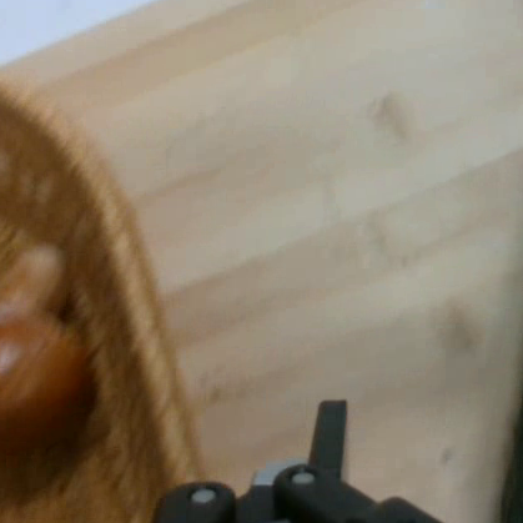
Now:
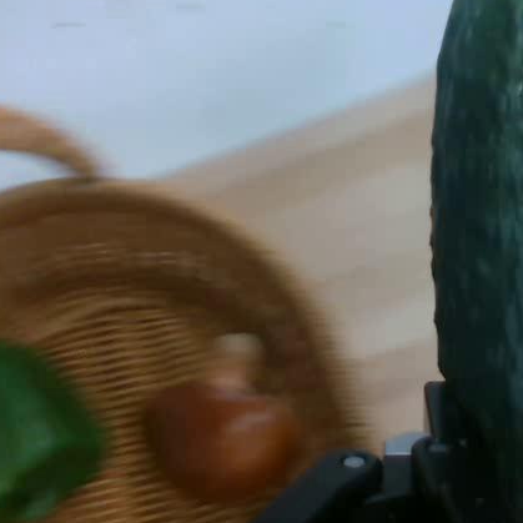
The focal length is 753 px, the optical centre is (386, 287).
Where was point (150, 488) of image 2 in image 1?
out of view
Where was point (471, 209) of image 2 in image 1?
moved
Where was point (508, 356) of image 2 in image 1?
moved
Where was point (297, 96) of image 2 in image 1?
out of view
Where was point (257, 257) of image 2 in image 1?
[37, 139]
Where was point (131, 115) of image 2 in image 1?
out of view
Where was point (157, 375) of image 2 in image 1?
out of view
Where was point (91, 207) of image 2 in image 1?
out of view
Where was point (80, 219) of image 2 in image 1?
out of view
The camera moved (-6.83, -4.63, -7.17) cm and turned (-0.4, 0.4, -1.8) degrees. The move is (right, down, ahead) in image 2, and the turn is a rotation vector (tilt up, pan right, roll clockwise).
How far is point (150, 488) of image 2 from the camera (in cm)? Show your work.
In image 1: out of view, so can't triangulate
Estimated depth ≈ 36.7 cm
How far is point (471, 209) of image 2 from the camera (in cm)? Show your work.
In image 1: it moved, so can't triangulate
Estimated depth ≈ 14.8 cm
